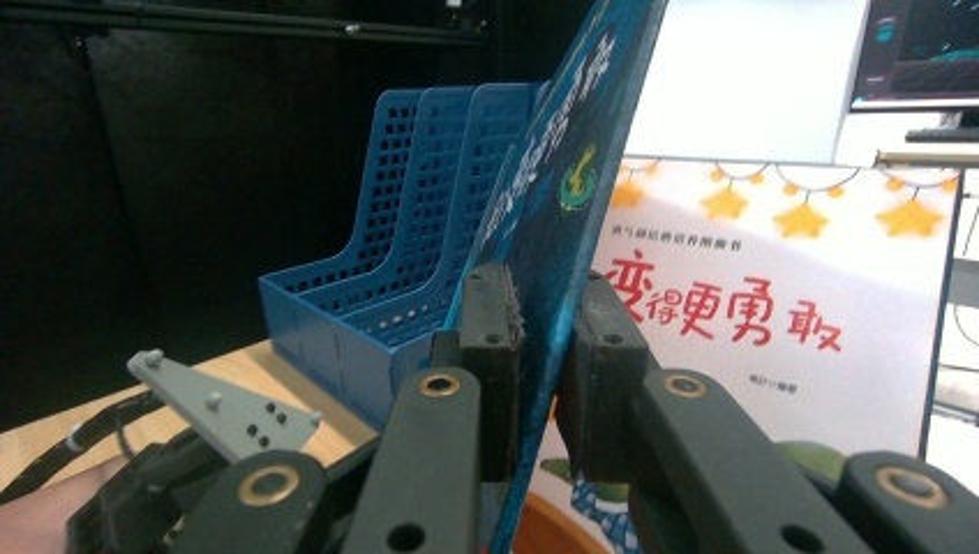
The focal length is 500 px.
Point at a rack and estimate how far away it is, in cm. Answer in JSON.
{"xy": [405, 266], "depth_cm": 57.2}
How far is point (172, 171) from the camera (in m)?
1.100
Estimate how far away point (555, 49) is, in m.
1.503
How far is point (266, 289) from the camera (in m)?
0.526
